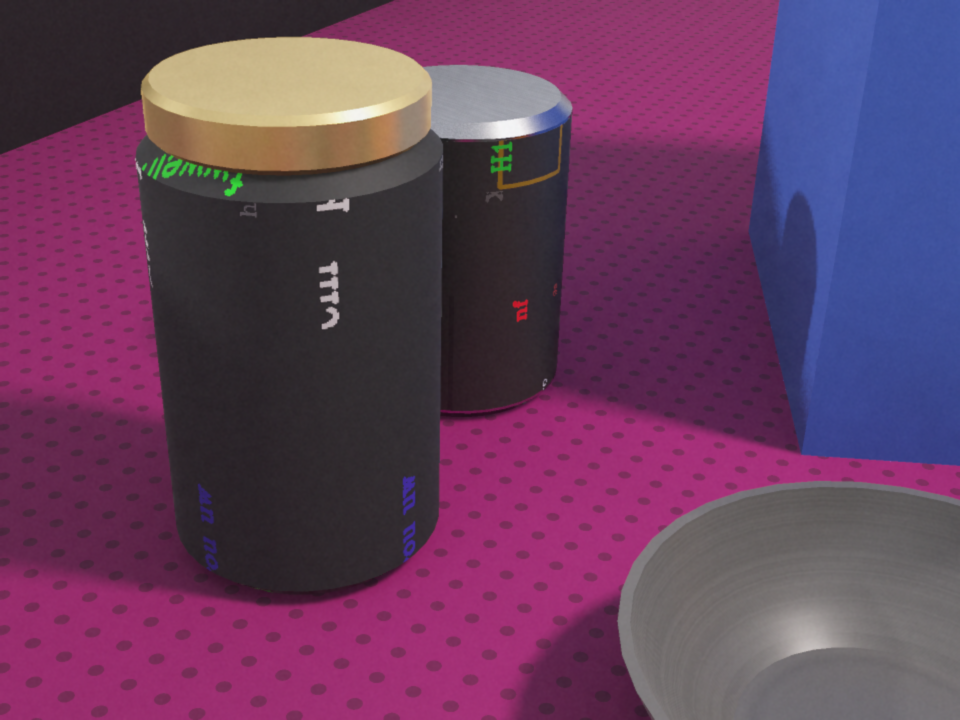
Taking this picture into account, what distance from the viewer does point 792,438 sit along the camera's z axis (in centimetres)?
45.6

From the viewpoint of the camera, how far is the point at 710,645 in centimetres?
34.0

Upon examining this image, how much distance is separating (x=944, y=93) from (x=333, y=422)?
0.21 m

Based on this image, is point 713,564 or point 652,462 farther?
point 652,462

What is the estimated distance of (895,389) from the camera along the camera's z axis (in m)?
0.43

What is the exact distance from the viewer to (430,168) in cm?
33.2

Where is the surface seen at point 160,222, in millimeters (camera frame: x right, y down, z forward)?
(-81, -35, 326)

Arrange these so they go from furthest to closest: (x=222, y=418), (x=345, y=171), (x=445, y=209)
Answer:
(x=445, y=209) > (x=222, y=418) > (x=345, y=171)

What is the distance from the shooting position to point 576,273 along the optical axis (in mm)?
573

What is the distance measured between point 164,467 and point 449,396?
0.10m

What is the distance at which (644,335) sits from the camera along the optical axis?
0.52 m

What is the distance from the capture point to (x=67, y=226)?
60.6cm

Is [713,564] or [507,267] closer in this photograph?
[713,564]

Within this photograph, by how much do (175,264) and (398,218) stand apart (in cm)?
5.8

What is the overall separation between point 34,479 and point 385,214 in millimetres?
176

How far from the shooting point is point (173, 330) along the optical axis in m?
0.34

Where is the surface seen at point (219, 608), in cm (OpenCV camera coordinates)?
(-7.5, 7.1, 36.8)

